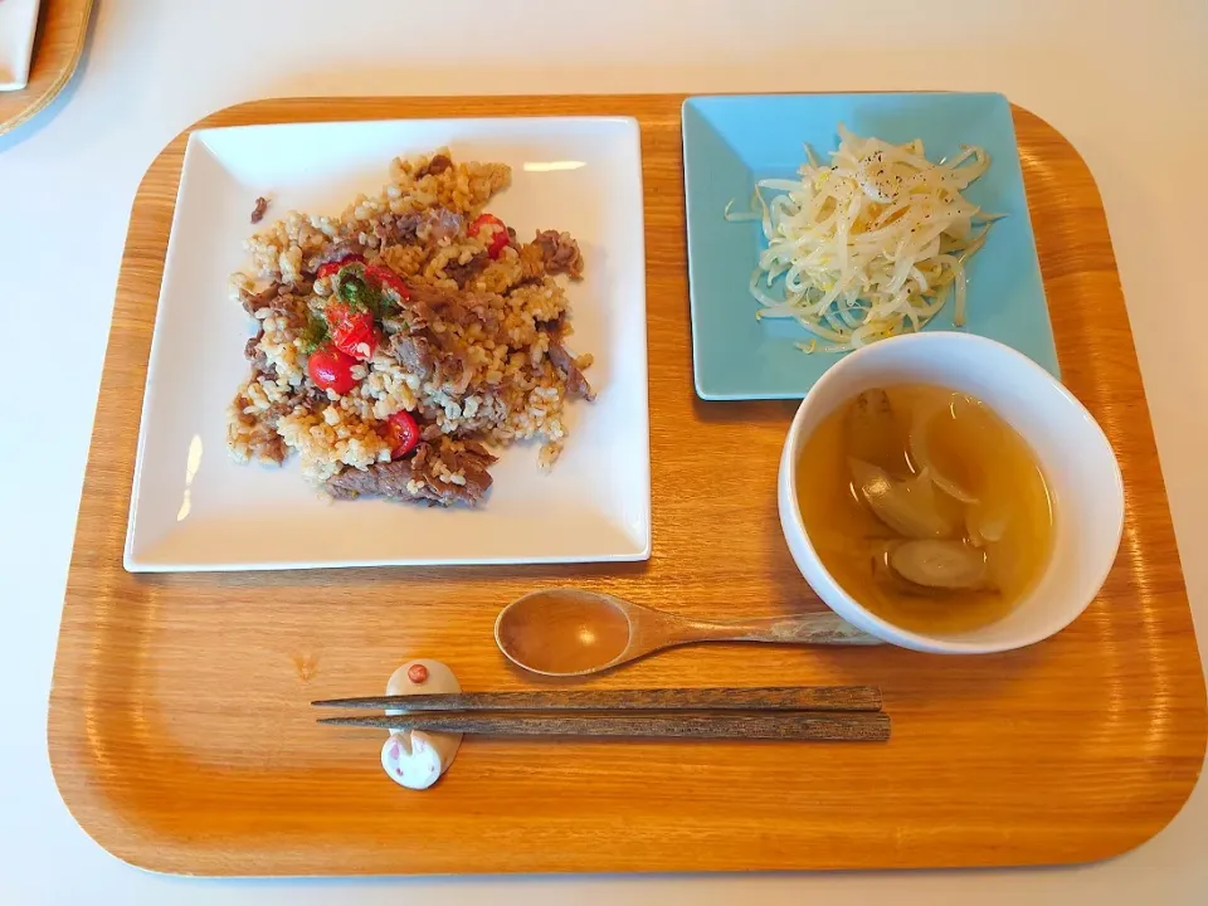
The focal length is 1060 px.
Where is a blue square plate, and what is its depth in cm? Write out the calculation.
Pixel: (779, 151)
Edges: (688, 244), (1026, 204)
Size in pixels = √((1026 - 688)² + (244 - 204)²) = 340 px
Actual size ≈ 15.5 cm
Distance = focal length · actual size / size in pixels = 1060 · 15.5 / 340 = 48.3 cm
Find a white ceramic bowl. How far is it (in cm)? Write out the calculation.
Pixel: (1043, 433)
Edges: (839, 360), (1104, 579)
Size in pixels = √((1104 - 839)² + (579 - 360)²) = 344 px
Actual size ≈ 12.3 cm
Distance = focal length · actual size / size in pixels = 1060 · 12.3 / 344 = 37.9 cm
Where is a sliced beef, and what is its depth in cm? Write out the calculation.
Pixel: (420, 477)
Edges: (327, 486), (495, 459)
Size in pixels = √((495 - 327)² + (486 - 459)²) = 170 px
Actual size ≈ 6.9 cm
Distance = focal length · actual size / size in pixels = 1060 · 6.9 / 170 = 43.0 cm
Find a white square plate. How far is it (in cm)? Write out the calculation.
Pixel: (359, 534)
Edges: (140, 436), (642, 285)
Size in pixels = √((642 - 140)² + (436 - 285)²) = 524 px
Actual size ≈ 22.5 cm
Distance = focal length · actual size / size in pixels = 1060 · 22.5 / 524 = 45.5 cm
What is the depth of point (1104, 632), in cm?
42.8
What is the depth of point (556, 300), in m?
0.47
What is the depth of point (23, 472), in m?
0.48
